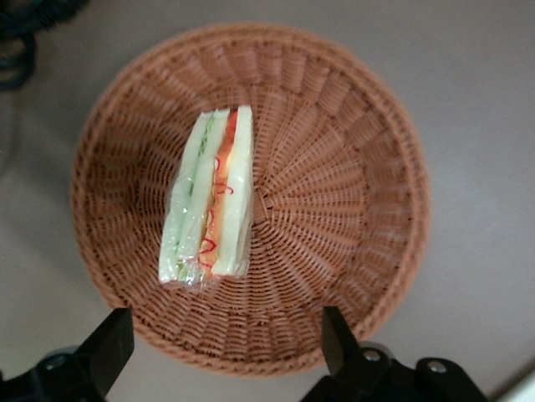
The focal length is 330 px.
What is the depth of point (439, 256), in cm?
31.7
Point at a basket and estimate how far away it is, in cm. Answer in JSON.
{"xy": [340, 224], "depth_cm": 29.8}
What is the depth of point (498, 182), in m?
0.300
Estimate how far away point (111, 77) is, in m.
0.302
